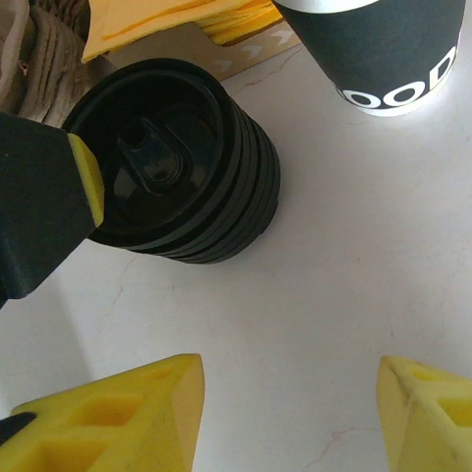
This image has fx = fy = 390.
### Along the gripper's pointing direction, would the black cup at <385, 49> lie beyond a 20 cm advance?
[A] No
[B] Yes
A

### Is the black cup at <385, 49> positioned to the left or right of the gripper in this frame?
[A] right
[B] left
A

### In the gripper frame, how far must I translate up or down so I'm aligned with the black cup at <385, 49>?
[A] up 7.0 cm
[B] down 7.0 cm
A

